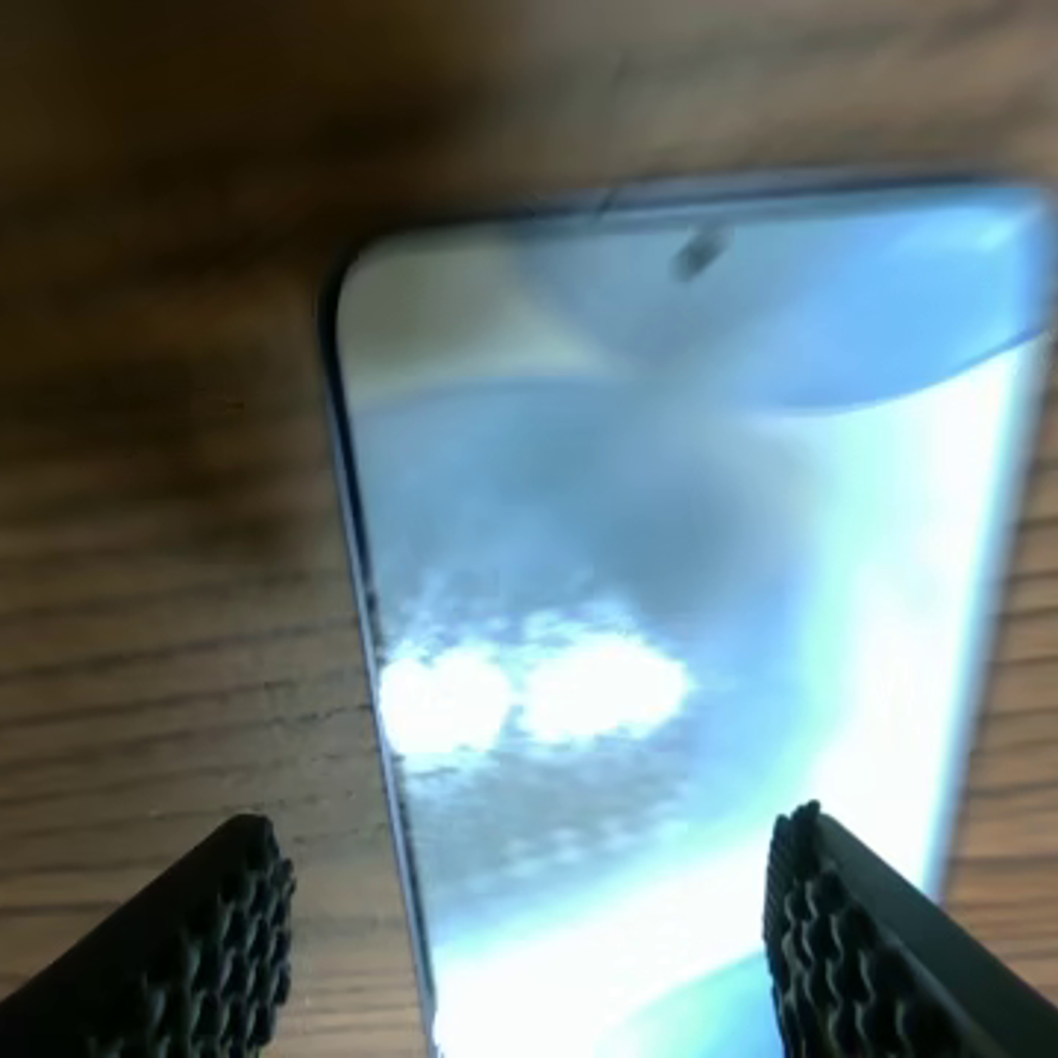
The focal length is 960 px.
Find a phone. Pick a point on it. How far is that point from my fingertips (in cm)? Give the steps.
Where the fingertips would meet: pixel (492, 869), depth ≈ 9.5 cm
Phone: pixel (686, 401), depth ≈ 10.5 cm
Forward = object depth - fingertip depth = 10.5 - 9.5 = 1.0 cm
Right of the fingertips ≈ 2.1 cm
Down from the fingertips ≈ -4.8 cm
Distance = √(forward² + right² + down²) = √(1.0² + 2.1² + (-4.8)²) = 5.3 cm
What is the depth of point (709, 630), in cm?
12.0
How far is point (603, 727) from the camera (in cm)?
12.5
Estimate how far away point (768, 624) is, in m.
0.120
